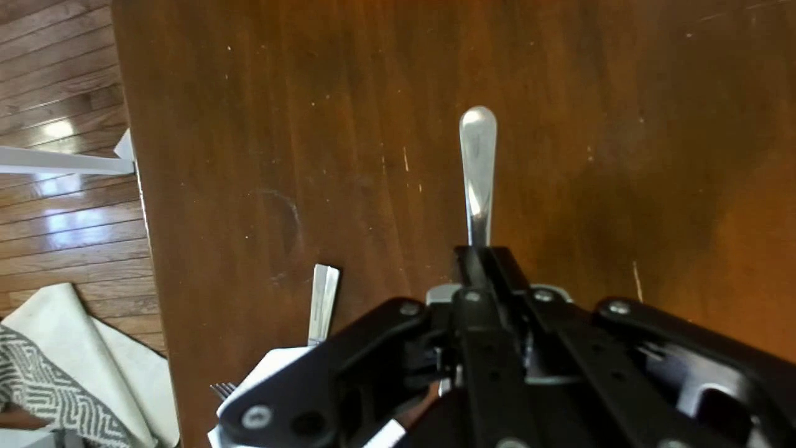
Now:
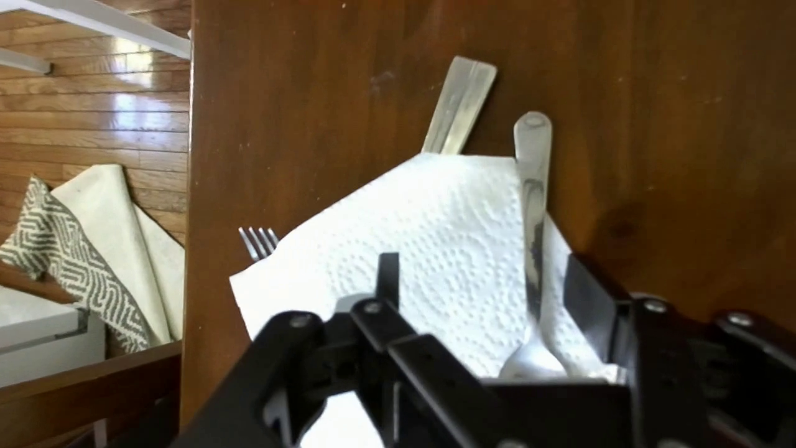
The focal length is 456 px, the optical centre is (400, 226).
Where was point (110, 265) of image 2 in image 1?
[77, 380]
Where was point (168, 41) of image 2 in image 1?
[98, 164]
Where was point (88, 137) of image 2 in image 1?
[31, 261]
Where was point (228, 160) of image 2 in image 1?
[192, 336]
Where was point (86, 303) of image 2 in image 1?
[59, 424]
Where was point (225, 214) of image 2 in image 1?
[197, 371]
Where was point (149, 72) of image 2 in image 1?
[82, 191]
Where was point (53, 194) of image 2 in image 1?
[4, 324]
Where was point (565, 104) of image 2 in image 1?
[378, 284]
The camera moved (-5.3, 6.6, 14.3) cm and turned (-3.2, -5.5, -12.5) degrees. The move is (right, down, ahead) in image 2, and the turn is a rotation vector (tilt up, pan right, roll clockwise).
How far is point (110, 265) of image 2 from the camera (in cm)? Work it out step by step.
Same point in image 1: (77, 380)
Lens distortion: small
Corrected for the turn = (77, 380) rotated by (3.2, 5.5, 12.5) degrees = (121, 281)
Parallax in y = 281 − 265 = 16 px
Pixels from centre = 281 − 226 = 55 px
Depth = (focal length × move down − pixels from centre × move ahead) / parallax = (456 × 6.6 − 55 × 14.3) / 16 = (3009.6 − 786.5) / 16 = 2223.1 / 16 = 138.9 cm
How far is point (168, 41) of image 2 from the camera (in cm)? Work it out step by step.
Same point in image 1: (98, 164)
Lens distortion: small
Corrected for the turn = (98, 164) rotated by (3.2, 5.5, 12.5) degrees = (176, 85)
Parallax in y = 85 − 41 = 44 px
Pixels from centre = 85 − 226 = -141 px
Depth = (focal length × move down − pixels from centre × move ahead) / parallax = (456 × 6.6 − (-141) × 14.3) / 44 = (3009.6 − (-2016.3)) / 44 = 5025.9 / 44 = 114.2 cm
